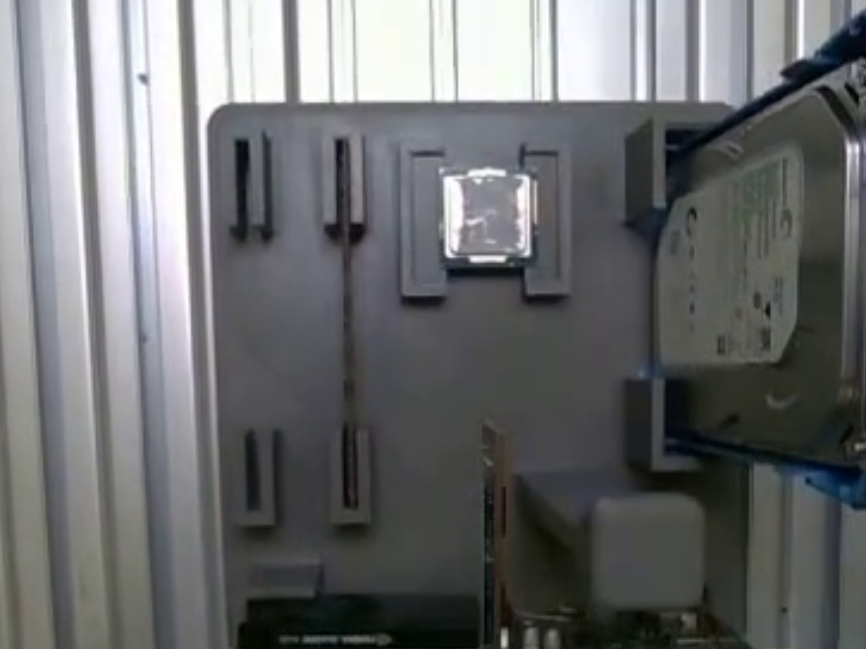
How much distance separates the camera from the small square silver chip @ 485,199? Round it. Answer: It's about 0.35 m away.
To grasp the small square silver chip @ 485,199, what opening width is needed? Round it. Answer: I'd say 0.03 m.
